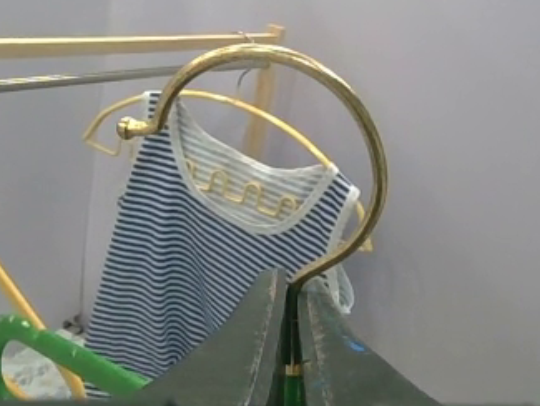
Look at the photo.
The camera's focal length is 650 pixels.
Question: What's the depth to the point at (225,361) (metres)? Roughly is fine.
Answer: 0.09m

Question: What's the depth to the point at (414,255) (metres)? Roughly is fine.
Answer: 0.86m

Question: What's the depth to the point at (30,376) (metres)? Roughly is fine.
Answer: 1.04m

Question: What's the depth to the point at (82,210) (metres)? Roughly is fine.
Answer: 1.14m

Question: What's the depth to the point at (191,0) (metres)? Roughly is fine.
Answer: 0.91m

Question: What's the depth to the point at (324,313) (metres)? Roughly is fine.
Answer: 0.12m

